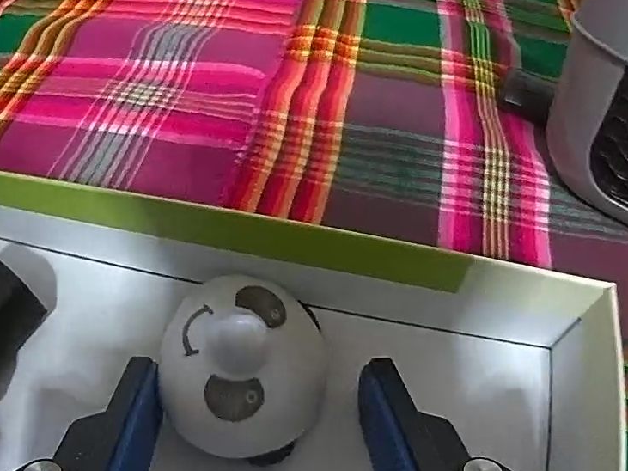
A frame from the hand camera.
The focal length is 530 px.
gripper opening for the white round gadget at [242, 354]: 39 millimeters
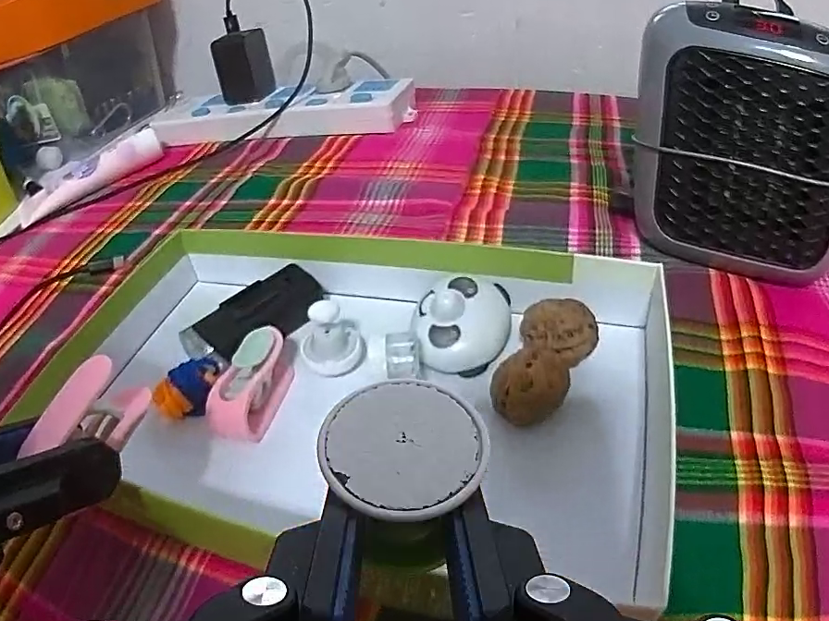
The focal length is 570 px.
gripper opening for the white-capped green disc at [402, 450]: 33 millimeters
